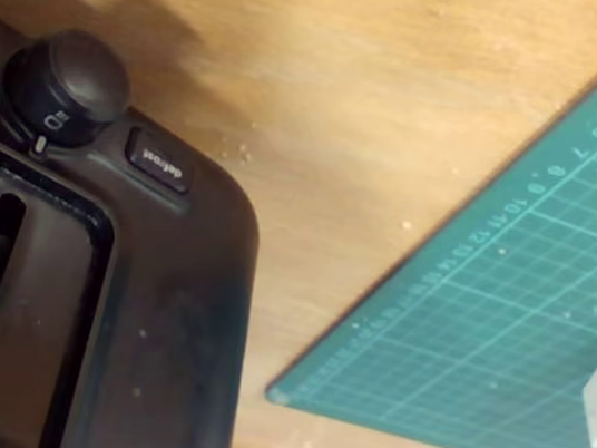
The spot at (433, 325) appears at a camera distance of 49.1 cm.
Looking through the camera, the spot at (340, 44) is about 32.9 cm away.
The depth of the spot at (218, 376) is 30.6 cm.
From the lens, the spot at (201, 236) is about 31.9 cm away.
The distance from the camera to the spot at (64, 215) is 28.1 cm.
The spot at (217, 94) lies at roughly 35.8 cm from the camera.
